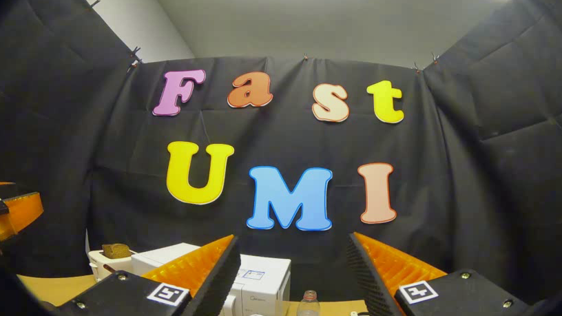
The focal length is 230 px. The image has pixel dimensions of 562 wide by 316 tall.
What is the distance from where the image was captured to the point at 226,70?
1.070 m

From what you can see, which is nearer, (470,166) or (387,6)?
(470,166)

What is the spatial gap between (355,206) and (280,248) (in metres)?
0.364

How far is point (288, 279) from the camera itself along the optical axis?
2.002 feet

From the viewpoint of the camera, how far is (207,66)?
3.503ft

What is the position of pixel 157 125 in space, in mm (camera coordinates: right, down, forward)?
(-631, -176, 990)

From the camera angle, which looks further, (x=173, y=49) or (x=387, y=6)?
(x=173, y=49)

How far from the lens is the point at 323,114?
0.981m

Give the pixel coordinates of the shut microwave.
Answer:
(253,303)

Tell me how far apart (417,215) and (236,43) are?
2506 mm

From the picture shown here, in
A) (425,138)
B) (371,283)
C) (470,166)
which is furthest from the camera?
(425,138)

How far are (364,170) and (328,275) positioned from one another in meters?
0.540

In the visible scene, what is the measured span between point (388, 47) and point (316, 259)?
2.333 metres

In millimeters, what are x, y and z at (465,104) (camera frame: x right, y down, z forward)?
(691, -218, 595)

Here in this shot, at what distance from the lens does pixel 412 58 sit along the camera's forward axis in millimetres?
1972

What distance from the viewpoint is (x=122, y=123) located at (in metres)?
0.977

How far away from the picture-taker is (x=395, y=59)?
2035 millimetres

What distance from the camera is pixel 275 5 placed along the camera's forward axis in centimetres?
163.6
